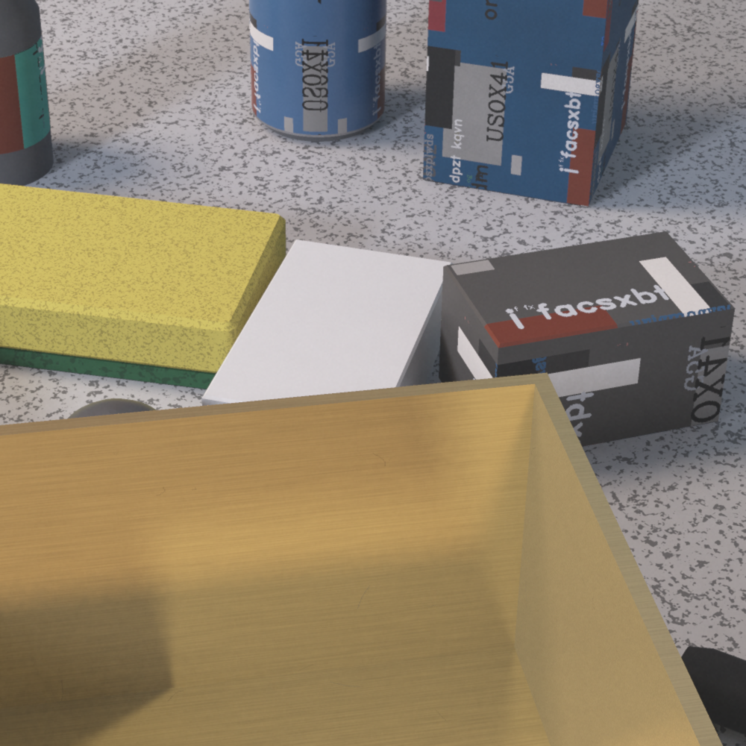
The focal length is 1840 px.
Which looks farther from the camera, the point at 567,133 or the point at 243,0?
the point at 243,0

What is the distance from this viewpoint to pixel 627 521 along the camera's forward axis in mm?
529

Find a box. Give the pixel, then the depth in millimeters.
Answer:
[594,332], 534 millimeters

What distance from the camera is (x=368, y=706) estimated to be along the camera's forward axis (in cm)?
46.2

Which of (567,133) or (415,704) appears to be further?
(567,133)

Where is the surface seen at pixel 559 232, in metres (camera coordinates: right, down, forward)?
(0.067, -0.051, 0.665)

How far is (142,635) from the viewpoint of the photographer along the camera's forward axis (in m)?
0.46

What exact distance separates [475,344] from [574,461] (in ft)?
0.46

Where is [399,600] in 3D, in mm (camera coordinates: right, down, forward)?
(7, 57, 464)

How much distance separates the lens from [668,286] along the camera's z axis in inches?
21.80

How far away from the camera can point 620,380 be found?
1.796 feet

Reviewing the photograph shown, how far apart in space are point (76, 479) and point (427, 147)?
0.30 meters

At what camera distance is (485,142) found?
2.226ft

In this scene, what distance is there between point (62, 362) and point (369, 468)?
0.580ft

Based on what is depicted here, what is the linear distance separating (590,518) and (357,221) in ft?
0.95

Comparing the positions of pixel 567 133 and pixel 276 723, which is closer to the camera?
pixel 276 723

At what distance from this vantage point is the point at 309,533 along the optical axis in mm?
446

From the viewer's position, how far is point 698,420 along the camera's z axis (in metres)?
0.57
